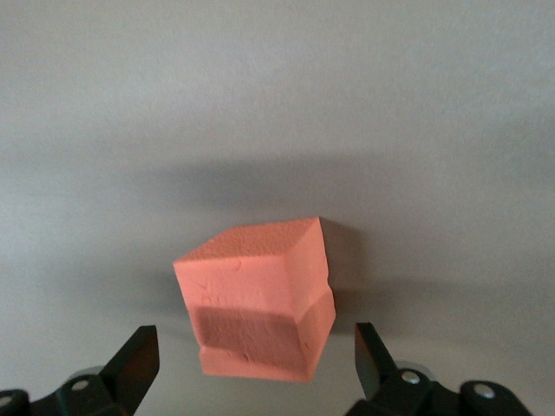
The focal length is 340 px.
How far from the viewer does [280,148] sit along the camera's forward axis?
0.602ft

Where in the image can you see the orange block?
(260, 299)

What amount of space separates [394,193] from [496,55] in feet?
0.24

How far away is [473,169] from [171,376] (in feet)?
0.82

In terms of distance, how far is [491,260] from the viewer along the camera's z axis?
0.529 feet

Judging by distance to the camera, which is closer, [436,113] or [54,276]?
[436,113]

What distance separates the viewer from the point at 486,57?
0.14 meters

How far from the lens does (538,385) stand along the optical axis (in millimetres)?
170

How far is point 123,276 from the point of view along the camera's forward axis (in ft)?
0.81

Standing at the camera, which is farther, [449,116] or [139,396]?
[449,116]

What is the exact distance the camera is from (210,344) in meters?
0.15

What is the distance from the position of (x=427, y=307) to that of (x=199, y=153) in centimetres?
15.5

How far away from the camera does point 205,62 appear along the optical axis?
0.601 feet

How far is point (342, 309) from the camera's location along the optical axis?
0.20 meters

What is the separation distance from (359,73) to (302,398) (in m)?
0.20

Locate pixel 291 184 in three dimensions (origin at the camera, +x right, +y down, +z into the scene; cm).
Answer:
(0.7, -1.4, 18.7)

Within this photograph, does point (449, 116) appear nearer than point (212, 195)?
Yes

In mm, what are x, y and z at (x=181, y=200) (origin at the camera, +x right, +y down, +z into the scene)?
(-62, -6, 213)
